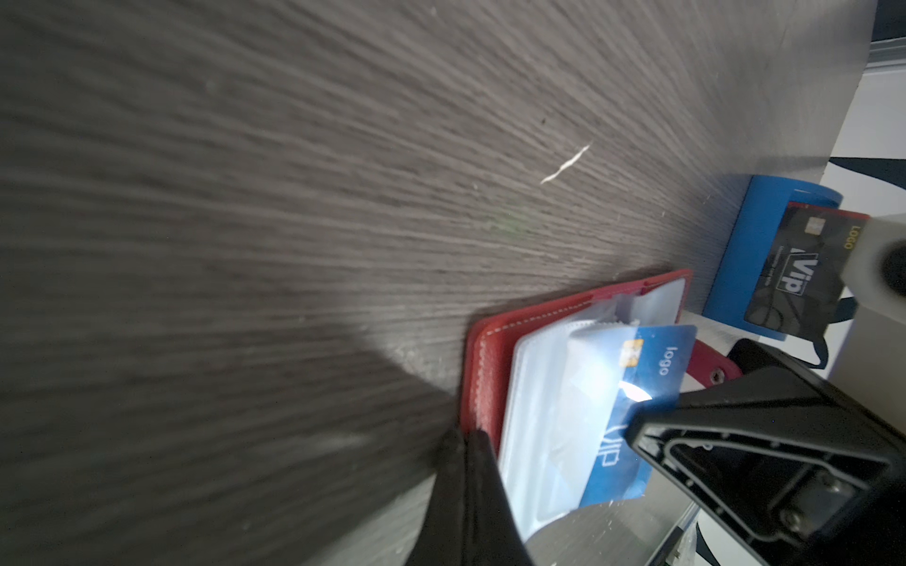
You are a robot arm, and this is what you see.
In pixel coordinates, is x of the dark card seen at (793, 274) minus x of the blue card seen at (651, 342) negative or positive?
(A) positive
(B) negative

A

Looking from the camera, should the label 'the dark card seen at (793, 274) is on the left of the blue card seen at (651, 342)' be rejected?
(A) no
(B) yes

B

If someone said the dark card seen at (793, 274) is nearer the camera than the blue card seen at (651, 342), would they be right or wrong?
(A) right
(B) wrong

B

